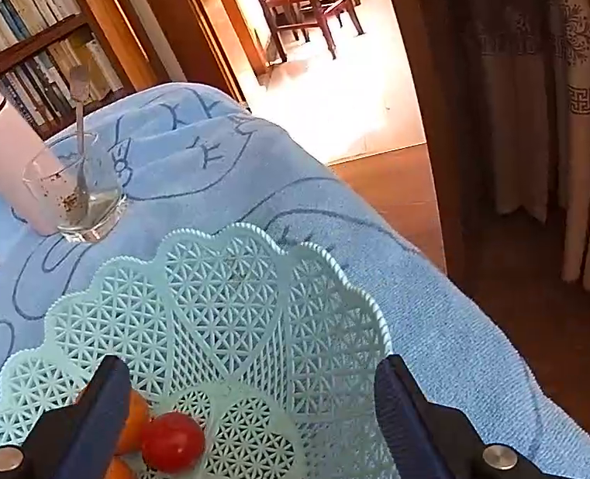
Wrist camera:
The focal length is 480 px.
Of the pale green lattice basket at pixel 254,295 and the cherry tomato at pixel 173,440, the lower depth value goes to the cherry tomato.
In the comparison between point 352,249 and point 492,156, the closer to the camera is point 352,249.
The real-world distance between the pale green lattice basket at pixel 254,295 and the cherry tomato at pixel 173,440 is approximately 7.8 cm.
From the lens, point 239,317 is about 23.1 cm away.
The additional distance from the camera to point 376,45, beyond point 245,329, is 230.3 cm.
